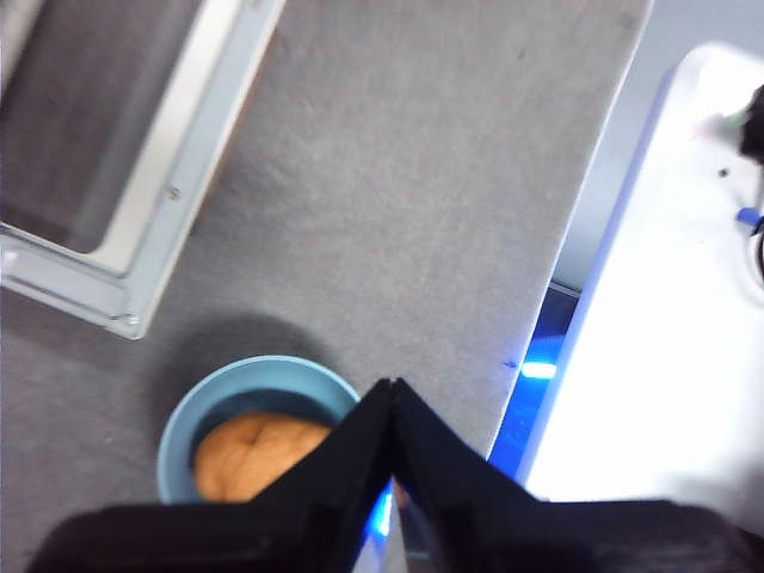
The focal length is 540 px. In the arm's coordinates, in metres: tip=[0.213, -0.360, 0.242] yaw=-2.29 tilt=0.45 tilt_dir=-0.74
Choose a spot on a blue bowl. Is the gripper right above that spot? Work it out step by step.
Blue bowl: pixel (288, 384)
Where the gripper would land: (390, 365)
Offset right in the picture ≈ -0.063 m
Offset up in the picture ≈ -0.010 m
Picture right, in the arm's axes = (cos(yaw), sin(yaw)) = (cos(-2.29), sin(-2.29)) = (-0.659, -0.752)
Picture up, in the arm's axes = (-sin(yaw), cos(yaw)) = (0.752, -0.659)
Move = offset right × picture right + offset up × picture up = -0.063 × (-0.659, -0.752) + (-0.010) × (0.752, -0.659) = (0.034, 0.054) m
Goal = tip + move = (0.213, -0.360) + (0.034, 0.054) = (0.247, -0.306) m
Length of the move = √(0.034² + 0.054²) = 0.064 m
Lined up (within 0.02 m)? 0.064 ≥ 0.02, so no
